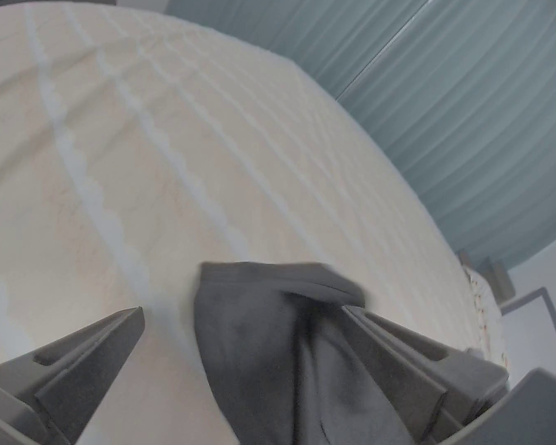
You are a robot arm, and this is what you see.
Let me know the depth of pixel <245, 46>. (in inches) 22.9
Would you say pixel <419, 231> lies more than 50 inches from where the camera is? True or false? False.
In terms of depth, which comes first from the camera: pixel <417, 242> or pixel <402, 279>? pixel <402, 279>
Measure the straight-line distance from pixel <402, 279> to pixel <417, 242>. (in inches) 9.4
